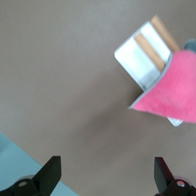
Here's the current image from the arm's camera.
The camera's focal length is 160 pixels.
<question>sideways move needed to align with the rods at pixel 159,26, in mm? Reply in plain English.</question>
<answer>The left/right gap between the gripper fingers and the rods at pixel 159,26 measures 75mm right.</answer>
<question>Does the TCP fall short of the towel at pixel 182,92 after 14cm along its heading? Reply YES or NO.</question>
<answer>NO</answer>
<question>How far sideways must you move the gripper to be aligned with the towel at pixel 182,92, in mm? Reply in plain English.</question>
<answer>The arm's lateral step to align the jaws with the towel at pixel 182,92 is 107mm right.</answer>
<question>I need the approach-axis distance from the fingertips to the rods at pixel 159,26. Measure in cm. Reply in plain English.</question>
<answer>Counting only the direction the gripper points, the rods at pixel 159,26 is ahead of the jaw tips by 9.8cm.</answer>
